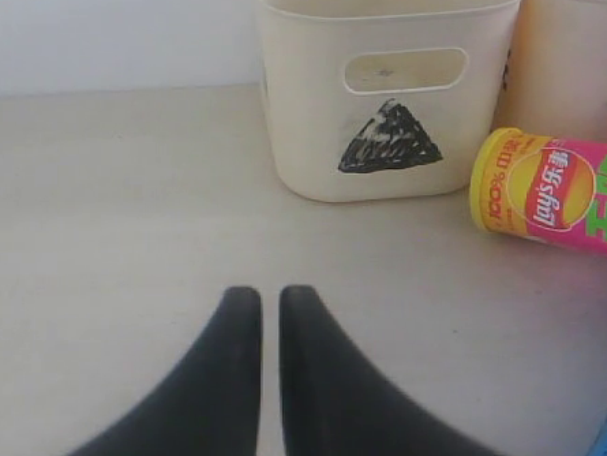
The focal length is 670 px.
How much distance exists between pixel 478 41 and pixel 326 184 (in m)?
0.142

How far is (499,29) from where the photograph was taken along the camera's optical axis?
1.370 ft

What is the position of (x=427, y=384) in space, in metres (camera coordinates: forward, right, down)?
(0.357, 0.063, 0.080)

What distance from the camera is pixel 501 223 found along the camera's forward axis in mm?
398

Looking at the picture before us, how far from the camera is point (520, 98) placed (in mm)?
491

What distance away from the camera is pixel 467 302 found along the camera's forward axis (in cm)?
40.8

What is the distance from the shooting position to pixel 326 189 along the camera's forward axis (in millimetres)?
485

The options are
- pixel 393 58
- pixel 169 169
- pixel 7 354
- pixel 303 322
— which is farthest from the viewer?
pixel 393 58

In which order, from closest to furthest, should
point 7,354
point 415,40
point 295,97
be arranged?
point 7,354
point 415,40
point 295,97

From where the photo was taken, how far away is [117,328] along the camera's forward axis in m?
0.389

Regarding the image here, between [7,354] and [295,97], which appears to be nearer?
[7,354]

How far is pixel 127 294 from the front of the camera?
0.413 metres

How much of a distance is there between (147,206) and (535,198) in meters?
0.269

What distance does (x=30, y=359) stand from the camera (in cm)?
36.9

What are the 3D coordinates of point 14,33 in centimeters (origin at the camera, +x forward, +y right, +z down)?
(62.3, -27.7, -18.6)

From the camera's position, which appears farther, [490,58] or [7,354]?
[490,58]

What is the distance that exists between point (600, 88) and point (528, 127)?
0.196 feet

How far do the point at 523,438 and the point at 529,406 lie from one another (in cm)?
2.1

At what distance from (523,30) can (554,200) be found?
0.150 meters

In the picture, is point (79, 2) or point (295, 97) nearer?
point (295, 97)

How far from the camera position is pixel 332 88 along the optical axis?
427 millimetres

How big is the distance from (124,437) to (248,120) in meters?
0.556

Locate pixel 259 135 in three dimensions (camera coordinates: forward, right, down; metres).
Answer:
(0.586, -0.038, -0.081)
